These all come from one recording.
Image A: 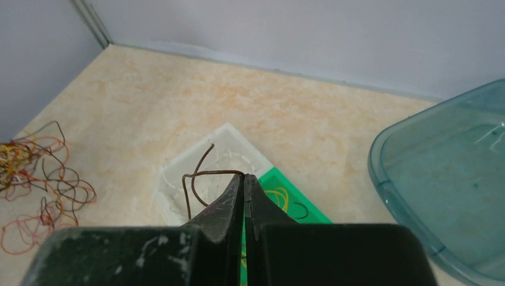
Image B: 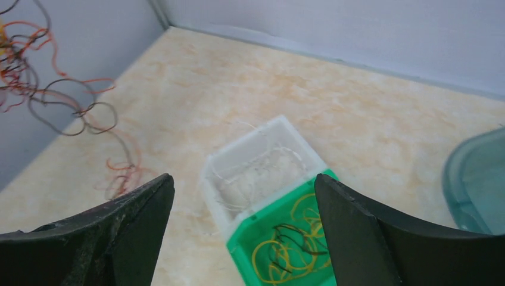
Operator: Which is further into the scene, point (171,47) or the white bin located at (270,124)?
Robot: point (171,47)
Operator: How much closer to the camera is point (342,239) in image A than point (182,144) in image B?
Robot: 19.4 inches
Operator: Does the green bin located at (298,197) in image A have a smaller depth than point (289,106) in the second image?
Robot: yes
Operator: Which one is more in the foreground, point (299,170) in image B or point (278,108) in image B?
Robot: point (299,170) in image B
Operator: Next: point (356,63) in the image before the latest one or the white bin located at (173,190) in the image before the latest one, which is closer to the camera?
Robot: the white bin located at (173,190) in the image before the latest one
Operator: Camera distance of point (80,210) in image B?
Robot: approximately 19.2 inches
